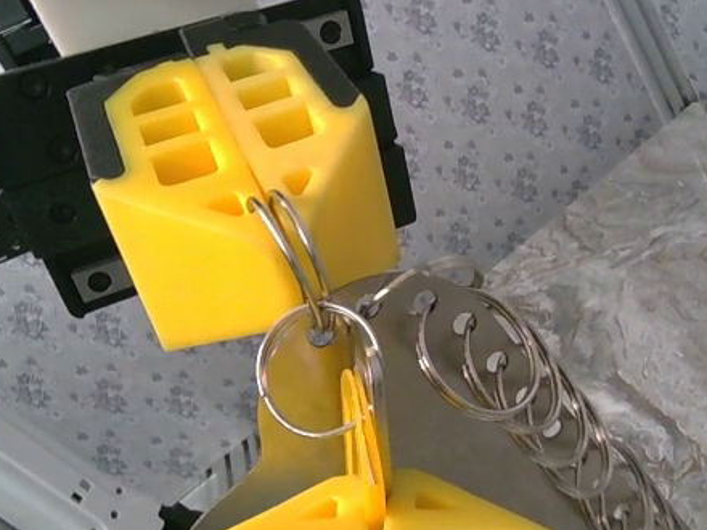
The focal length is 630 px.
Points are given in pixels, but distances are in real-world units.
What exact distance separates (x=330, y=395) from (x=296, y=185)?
0.04m

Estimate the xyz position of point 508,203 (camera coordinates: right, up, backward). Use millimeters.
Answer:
(207, 83, -835)

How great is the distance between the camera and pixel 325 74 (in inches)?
4.86

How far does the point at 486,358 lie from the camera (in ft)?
0.34

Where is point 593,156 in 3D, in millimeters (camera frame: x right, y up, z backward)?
(329, 148, -850)

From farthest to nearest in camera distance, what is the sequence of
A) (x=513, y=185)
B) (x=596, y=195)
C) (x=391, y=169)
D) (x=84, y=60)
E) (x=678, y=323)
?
(x=513, y=185), (x=596, y=195), (x=678, y=323), (x=391, y=169), (x=84, y=60)

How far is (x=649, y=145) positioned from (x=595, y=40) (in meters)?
0.16

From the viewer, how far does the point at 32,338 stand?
73.0 centimetres

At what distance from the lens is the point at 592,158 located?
850 mm

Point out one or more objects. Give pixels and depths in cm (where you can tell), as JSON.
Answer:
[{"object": "flat grey metal plate", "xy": [469, 447], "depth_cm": 10.3}, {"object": "keyring", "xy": [283, 241]}, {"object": "round split ring", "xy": [314, 371]}]

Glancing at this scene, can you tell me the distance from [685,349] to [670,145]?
34.9 centimetres

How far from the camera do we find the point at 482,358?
10.4 centimetres

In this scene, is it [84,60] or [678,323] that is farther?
[678,323]

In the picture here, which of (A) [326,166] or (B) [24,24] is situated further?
(B) [24,24]

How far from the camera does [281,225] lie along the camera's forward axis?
0.10m

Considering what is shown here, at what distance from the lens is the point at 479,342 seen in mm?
104

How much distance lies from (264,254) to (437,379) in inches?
1.34

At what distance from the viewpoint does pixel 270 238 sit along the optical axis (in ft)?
0.31
